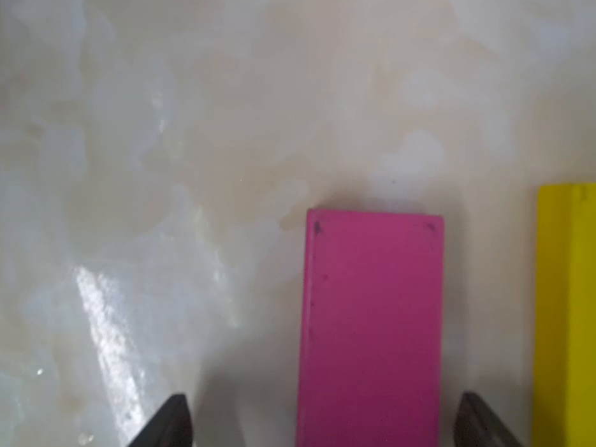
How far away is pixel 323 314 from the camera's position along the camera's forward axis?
0.09 metres

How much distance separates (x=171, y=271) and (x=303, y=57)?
0.06 m

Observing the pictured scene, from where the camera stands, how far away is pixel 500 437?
8.2 centimetres

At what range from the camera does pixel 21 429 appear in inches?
4.27

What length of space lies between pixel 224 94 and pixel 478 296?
2.94 inches

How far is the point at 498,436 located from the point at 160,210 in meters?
0.08

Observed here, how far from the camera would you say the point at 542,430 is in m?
0.09

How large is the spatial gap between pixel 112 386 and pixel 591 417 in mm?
102

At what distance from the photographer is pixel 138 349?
0.346 feet

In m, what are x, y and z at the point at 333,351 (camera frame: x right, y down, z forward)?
(0.007, 0.023, 0.088)

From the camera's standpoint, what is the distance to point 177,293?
104 mm

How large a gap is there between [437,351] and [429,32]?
6.7 cm

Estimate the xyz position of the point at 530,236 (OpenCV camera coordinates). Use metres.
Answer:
(0.054, 0.002, 0.097)

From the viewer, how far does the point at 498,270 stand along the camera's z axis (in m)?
0.10

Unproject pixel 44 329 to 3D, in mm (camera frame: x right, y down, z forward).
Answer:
(-60, 23, 108)

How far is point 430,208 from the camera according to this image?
0.324ft

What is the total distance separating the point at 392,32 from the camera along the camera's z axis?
0.322ft

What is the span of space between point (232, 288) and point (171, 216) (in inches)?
0.85
